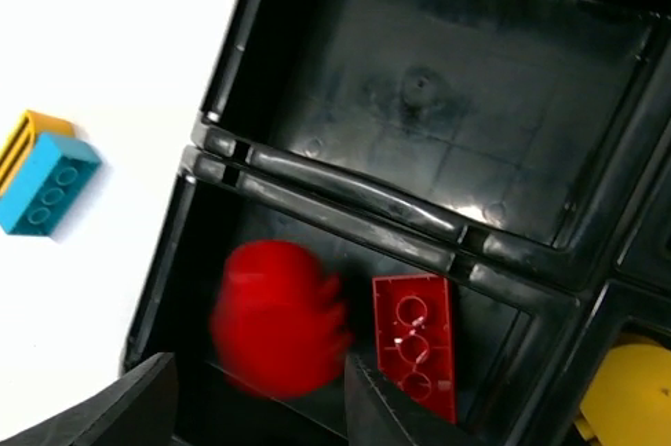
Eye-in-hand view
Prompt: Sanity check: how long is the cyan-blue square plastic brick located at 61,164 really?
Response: 6.8 centimetres

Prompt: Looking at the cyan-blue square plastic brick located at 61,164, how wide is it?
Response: 3.5 centimetres

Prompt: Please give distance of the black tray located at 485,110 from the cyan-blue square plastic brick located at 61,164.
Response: 22.5 centimetres

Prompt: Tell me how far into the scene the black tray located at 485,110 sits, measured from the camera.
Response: 23.4 centimetres

